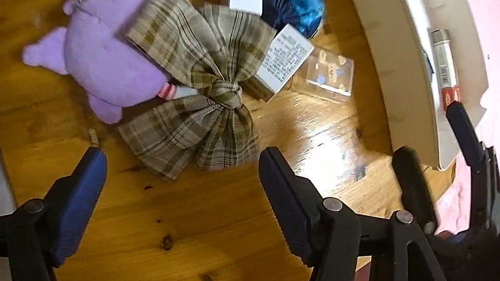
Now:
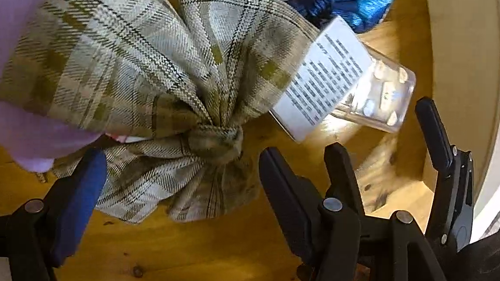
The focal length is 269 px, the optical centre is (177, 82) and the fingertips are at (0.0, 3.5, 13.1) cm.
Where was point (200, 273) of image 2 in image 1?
[223, 243]
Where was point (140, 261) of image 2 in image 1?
[170, 229]
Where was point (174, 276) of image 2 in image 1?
[200, 248]
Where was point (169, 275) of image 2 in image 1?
[195, 246]
